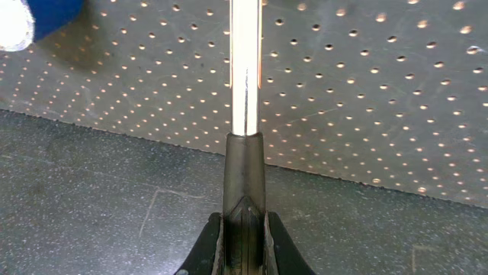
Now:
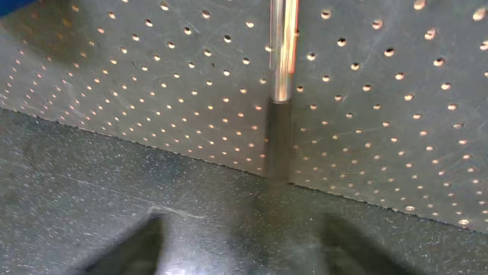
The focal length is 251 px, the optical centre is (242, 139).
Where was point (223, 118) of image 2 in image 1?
[214, 110]
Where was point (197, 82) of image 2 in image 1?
[191, 80]
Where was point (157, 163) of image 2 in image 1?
[161, 154]
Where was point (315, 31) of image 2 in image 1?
[274, 35]
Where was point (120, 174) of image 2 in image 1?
[129, 165]
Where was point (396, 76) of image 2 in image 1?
[338, 65]
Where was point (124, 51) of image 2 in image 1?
[133, 58]
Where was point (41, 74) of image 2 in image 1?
[64, 82]
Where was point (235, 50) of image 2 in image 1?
[218, 53]
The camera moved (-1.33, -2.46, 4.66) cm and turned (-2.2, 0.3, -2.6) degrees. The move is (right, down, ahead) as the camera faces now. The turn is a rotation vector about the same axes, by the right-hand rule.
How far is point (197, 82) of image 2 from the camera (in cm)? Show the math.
In image 1: (191, 80)
Lens distortion: small
With the camera's turn undone = (191, 80) rotated by (2.2, -0.3, 2.6) degrees = (192, 67)
Shift in y = 67 - 82 = -15 px
Pixels from centre = 67 - 139 = -72 px
Depth = (focal length * move down - pixels from centre * move ahead) / shift = (251 * (-2.46) - (-72) * 4.66) / (-15) = (-617.46 - (-335.52)) / (-15) = -281.94 / (-15) = 18.8 cm
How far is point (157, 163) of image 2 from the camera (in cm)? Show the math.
In image 1: (161, 154)
Lens distortion: small
With the camera's turn undone = (161, 154) rotated by (2.2, -0.3, 2.6) degrees = (159, 141)
Shift in y = 141 - 163 = -22 px
Pixels from centre = 141 - 139 = 2 px
Depth = (focal length * move down - pixels from centre * move ahead) / shift = (251 * (-2.46) - 2 * 4.66) / (-22) = (-617.46 - 9.32) / (-22) = -626.78 / (-22) = 28.5 cm
